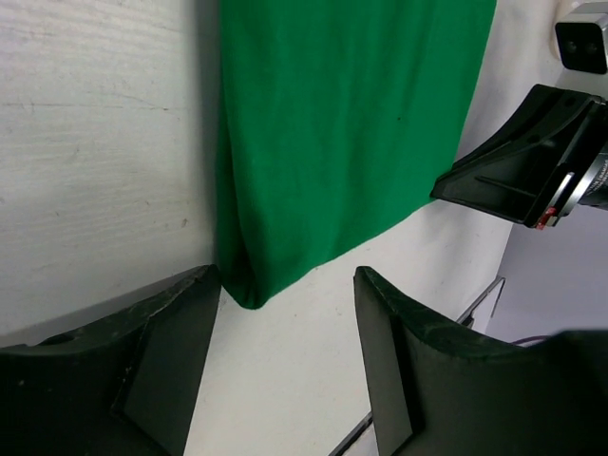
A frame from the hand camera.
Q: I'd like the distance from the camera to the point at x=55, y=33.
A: 9.0 cm
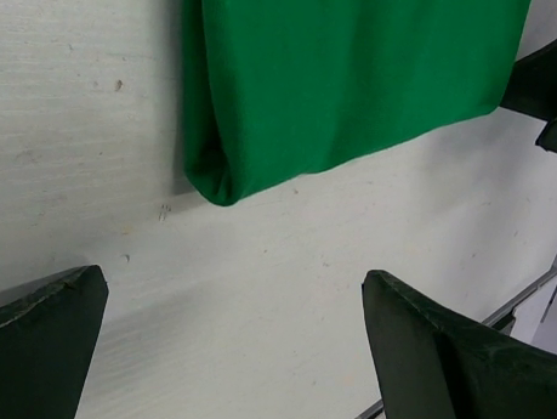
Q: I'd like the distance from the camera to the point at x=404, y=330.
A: 11.1 cm
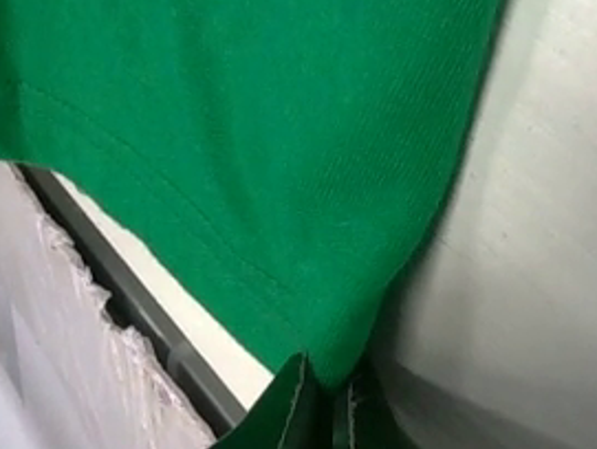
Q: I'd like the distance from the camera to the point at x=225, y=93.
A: 14.5 cm
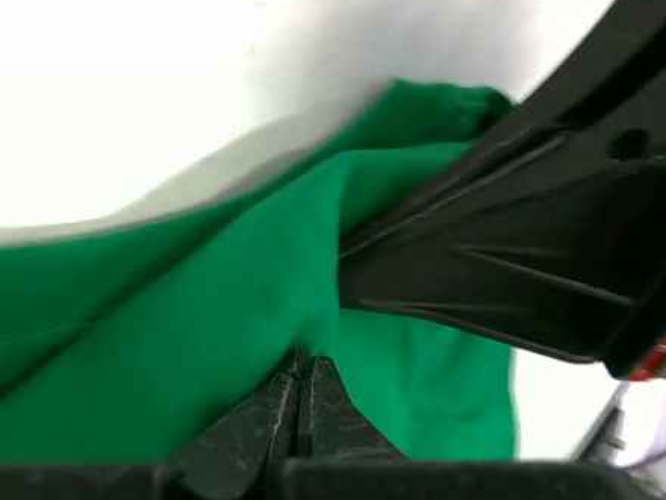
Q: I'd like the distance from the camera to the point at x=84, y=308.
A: 12.2 cm
